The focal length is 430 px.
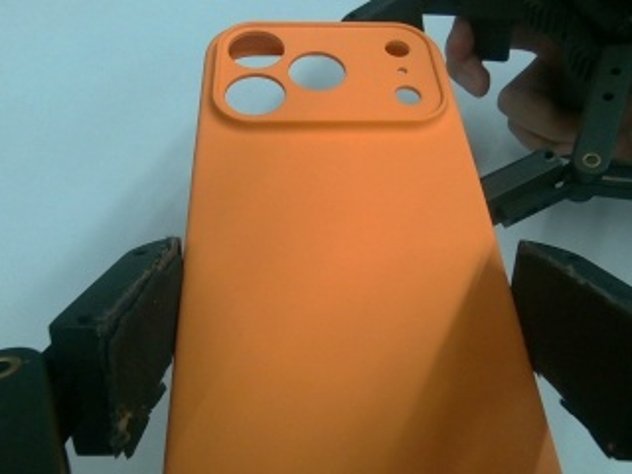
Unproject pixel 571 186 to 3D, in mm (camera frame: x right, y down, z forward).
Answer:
(81, -16, 135)

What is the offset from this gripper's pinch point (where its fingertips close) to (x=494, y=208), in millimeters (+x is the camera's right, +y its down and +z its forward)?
(49, -17, 24)

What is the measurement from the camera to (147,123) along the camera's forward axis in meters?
0.247

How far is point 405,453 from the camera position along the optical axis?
0.071 metres

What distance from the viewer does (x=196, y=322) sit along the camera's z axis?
0.259 feet

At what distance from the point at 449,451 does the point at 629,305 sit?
3.6 cm

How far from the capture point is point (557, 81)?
0.202m

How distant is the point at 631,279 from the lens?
254 millimetres

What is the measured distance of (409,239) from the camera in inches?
3.56

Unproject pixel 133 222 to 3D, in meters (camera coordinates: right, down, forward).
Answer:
(-0.093, -0.008, 0.217)

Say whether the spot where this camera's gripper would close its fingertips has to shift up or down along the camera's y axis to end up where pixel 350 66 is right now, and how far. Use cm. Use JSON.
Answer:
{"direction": "up", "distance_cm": 5.4}

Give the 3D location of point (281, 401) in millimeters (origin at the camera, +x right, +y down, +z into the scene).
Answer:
(-6, 28, 73)

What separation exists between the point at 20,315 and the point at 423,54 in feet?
0.637

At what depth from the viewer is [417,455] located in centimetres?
7.1

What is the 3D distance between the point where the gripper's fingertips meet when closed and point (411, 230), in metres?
0.027

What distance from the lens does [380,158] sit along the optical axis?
10.0 centimetres

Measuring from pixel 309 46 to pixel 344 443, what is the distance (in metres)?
0.102

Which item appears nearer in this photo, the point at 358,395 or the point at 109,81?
the point at 358,395

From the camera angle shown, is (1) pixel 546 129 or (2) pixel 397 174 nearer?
(2) pixel 397 174

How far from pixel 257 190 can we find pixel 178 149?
167mm

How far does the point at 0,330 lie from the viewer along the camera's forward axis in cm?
18.2

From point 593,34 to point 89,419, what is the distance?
0.186 meters

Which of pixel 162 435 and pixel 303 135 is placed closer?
pixel 303 135

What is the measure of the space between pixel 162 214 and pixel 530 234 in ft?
0.691

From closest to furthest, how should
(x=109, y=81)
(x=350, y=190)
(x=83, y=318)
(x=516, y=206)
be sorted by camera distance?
(x=83, y=318) < (x=350, y=190) < (x=516, y=206) < (x=109, y=81)

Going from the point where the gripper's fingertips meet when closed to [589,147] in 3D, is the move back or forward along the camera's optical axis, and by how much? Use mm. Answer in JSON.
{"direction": "forward", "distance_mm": 19}

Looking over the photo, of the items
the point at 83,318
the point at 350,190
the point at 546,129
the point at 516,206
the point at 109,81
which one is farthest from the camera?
the point at 109,81
